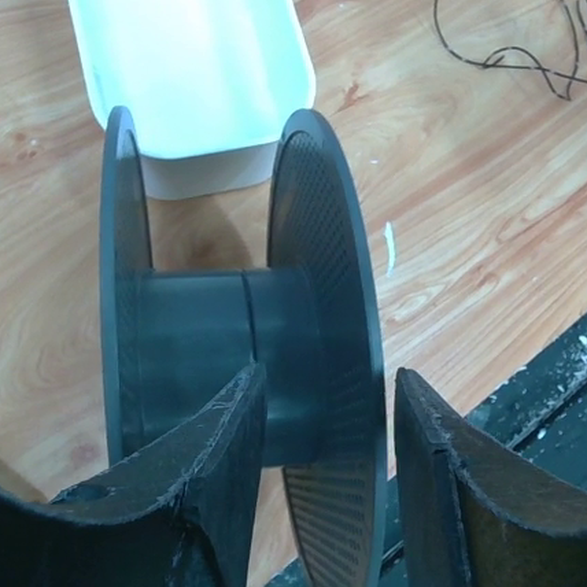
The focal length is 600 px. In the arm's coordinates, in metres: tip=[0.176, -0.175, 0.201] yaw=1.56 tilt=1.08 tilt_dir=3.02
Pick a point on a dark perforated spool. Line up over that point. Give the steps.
Dark perforated spool: pixel (194, 324)
Spot straight below the gripper: (306, 386)
Error right in the picture ≈ -0.035 m
Error up in the picture ≈ 0.019 m
Picture right, in the arm's axes = (cos(yaw), sin(yaw)) = (cos(1.56), sin(1.56)) = (0.011, 1.000)
Picture up, in the arm's axes = (-sin(yaw), cos(yaw)) = (-1.000, 0.011)
Move = error right × picture right + error up × picture up = -0.035 × (0.011, 1.000) + 0.019 × (-1.000, 0.011) = (-0.019, -0.035) m
New position = tip + move = (0.176, -0.175) + (-0.019, -0.035) = (0.157, -0.210) m
Distance to move = √((-0.019)² + (-0.035)²) = 0.040 m
Lined up already (within 0.02 m)? 0.040 ≥ 0.02, so no
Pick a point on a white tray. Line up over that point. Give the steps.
White tray: pixel (194, 54)
Spot straight below the gripper: (306, 386)
Error right in the picture ≈ -0.047 m
Error up in the picture ≈ 0.203 m
Picture right, in the arm's axes = (cos(yaw), sin(yaw)) = (cos(1.56), sin(1.56)) = (0.011, 1.000)
Picture up, in the arm's axes = (-sin(yaw), cos(yaw)) = (-1.000, 0.011)
Move = error right × picture right + error up × picture up = -0.047 × (0.011, 1.000) + 0.203 × (-1.000, 0.011) = (-0.204, -0.045) m
New position = tip + move = (0.176, -0.175) + (-0.204, -0.045) = (-0.028, -0.220) m
Distance to move = √((-0.204)² + (-0.045)²) = 0.209 m
Lined up already (within 0.02 m)? 0.209 ≥ 0.02, so no
